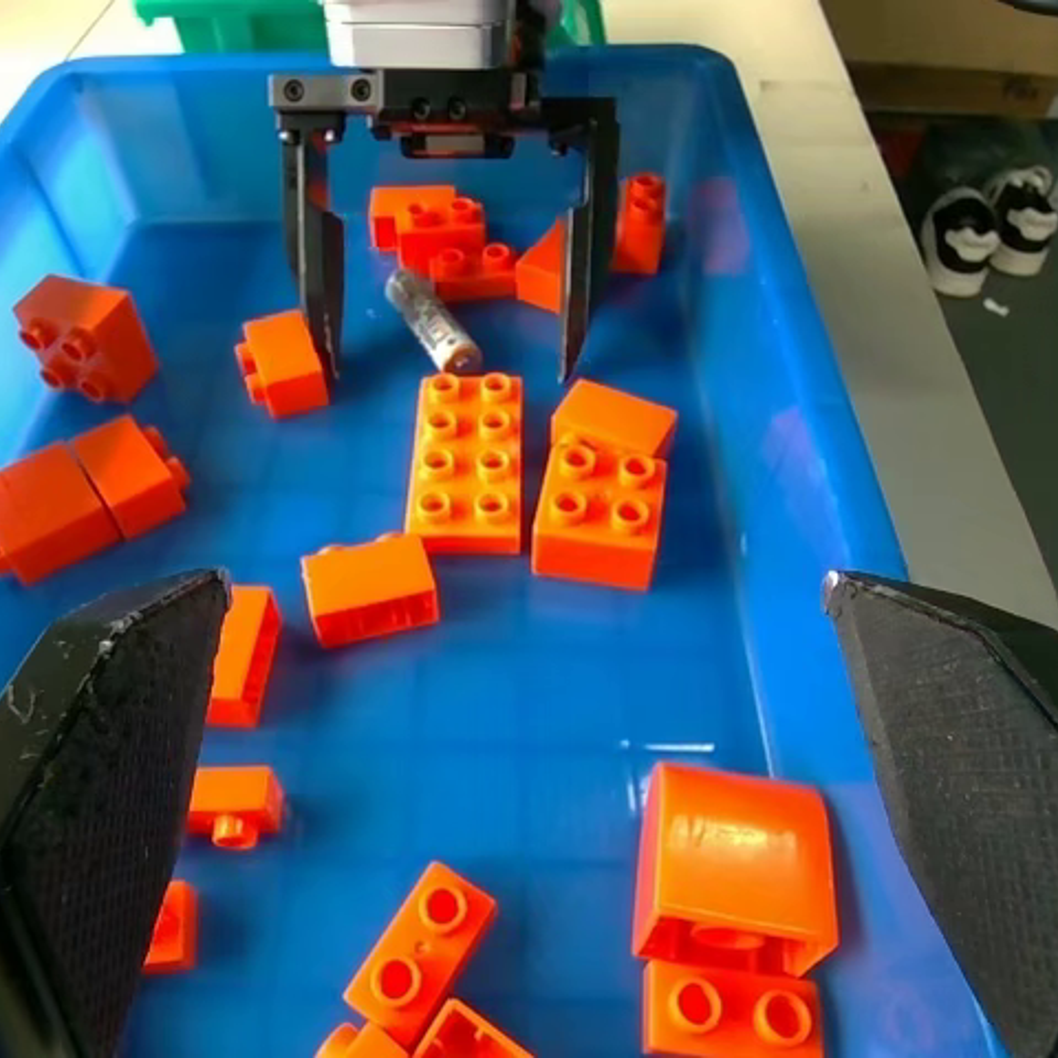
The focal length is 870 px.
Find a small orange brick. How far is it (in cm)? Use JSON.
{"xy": [598, 508], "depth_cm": 21.2}
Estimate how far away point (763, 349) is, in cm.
20.6
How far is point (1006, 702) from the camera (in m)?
0.069
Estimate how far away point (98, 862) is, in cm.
6.7
